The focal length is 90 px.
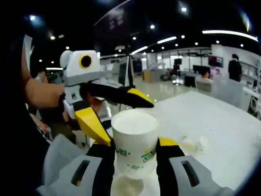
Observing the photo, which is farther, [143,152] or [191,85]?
[191,85]

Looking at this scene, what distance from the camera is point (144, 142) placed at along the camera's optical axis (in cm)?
7.7

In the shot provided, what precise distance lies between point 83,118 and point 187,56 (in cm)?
629.5

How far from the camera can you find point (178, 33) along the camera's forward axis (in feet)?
9.385

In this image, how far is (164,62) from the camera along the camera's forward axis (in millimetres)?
5186

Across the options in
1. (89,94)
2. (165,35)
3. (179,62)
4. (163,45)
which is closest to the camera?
(89,94)

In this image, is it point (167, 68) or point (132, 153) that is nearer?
point (132, 153)

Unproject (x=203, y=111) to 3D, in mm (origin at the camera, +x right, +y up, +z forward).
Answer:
(530, -95, 508)

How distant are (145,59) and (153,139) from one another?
608.2 cm

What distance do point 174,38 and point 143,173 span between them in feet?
15.364

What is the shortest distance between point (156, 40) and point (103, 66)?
4043 mm

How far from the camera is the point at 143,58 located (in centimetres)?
544.1

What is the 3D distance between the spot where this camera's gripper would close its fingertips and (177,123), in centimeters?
41.2

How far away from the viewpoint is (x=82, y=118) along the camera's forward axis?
0.090 m

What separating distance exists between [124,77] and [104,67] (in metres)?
5.915

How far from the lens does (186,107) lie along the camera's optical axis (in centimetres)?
61.0

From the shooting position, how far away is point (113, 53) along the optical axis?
5.450 meters

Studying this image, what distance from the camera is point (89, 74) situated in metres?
0.149

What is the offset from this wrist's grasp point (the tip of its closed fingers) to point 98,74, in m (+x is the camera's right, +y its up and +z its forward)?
(-0.088, 0.108, 0.039)

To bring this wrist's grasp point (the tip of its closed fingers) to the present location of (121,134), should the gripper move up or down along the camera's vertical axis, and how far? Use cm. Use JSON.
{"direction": "up", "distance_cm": 2.2}

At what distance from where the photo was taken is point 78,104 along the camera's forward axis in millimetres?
104

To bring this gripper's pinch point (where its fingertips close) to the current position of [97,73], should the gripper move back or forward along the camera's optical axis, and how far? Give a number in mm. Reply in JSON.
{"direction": "forward", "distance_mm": 35}

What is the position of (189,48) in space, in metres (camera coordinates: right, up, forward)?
(3.601, 3.322, 4.112)

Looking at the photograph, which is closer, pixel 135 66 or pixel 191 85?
pixel 191 85

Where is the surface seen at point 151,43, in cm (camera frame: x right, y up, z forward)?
(102.2, 346.0, 448.7)

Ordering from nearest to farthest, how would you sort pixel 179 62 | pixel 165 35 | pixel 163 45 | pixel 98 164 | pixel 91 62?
pixel 98 164, pixel 91 62, pixel 165 35, pixel 179 62, pixel 163 45

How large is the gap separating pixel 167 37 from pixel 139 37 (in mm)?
1495
